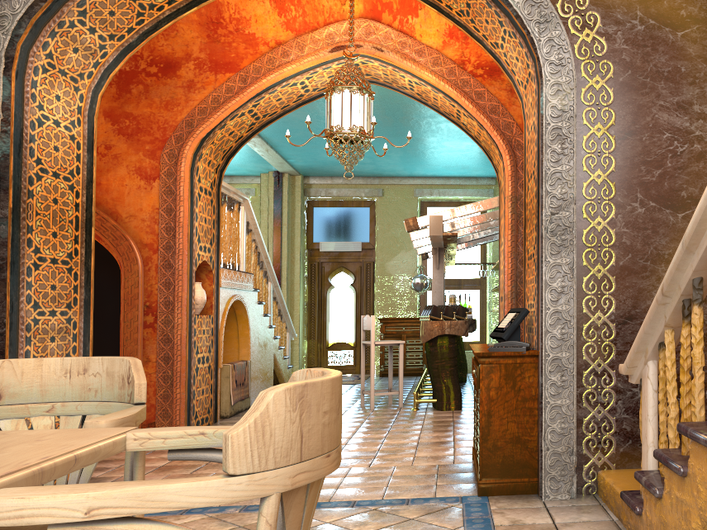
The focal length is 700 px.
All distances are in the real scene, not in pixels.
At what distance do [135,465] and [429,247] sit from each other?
10511mm

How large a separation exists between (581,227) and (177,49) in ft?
18.5

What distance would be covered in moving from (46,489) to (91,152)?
5.49 meters

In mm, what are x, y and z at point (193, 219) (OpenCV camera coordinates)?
(-1768, -514, 8778)

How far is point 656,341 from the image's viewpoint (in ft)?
11.4

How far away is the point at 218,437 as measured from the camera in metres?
2.03

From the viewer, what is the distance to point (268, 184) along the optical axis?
16.2 metres

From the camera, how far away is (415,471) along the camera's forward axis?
5.86m

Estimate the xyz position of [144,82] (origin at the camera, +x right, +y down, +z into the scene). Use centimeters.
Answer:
(-227, -202, 876)

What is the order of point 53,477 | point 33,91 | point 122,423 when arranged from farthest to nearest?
point 33,91 > point 122,423 > point 53,477

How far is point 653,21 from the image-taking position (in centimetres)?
491

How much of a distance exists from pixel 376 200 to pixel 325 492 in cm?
1135

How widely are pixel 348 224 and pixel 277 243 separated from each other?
163cm

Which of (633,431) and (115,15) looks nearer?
(633,431)

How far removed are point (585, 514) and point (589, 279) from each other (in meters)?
1.63

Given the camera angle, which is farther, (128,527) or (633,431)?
(633,431)

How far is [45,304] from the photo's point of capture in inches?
229

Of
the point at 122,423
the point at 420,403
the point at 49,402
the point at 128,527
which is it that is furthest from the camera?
the point at 420,403

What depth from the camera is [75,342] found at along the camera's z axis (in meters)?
6.21

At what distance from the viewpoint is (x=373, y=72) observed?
909cm

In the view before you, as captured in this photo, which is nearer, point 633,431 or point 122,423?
point 122,423

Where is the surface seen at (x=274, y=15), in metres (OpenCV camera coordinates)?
(-0.87, -2.78, 8.44)

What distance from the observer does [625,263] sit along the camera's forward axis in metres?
4.81
